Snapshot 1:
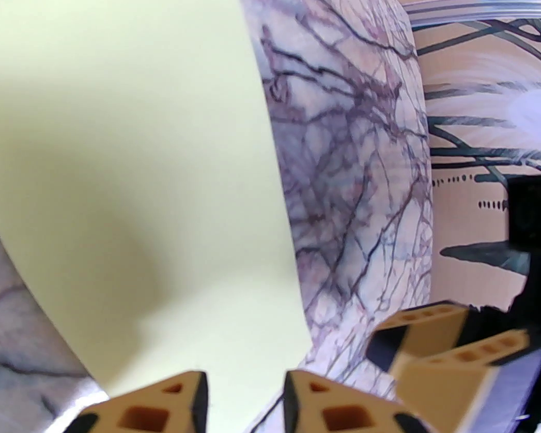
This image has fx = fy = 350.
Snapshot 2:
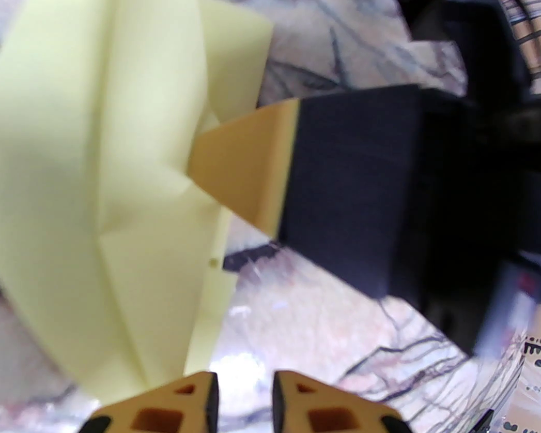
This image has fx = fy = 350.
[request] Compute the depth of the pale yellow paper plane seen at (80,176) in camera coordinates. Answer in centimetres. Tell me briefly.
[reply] I'd estimate 9.5 cm.
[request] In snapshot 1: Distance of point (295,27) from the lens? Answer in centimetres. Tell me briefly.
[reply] Close to 17.9 cm.
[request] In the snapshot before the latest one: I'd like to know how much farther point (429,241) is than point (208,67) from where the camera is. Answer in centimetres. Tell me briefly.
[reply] Depth difference is 36.6 cm.
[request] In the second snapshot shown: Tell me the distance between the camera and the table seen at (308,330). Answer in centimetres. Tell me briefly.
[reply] It's 14.8 cm away.
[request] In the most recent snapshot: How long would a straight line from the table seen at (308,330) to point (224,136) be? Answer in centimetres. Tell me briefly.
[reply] About 9.5 cm, straight-line.
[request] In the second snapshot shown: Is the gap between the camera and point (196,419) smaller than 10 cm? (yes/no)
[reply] yes
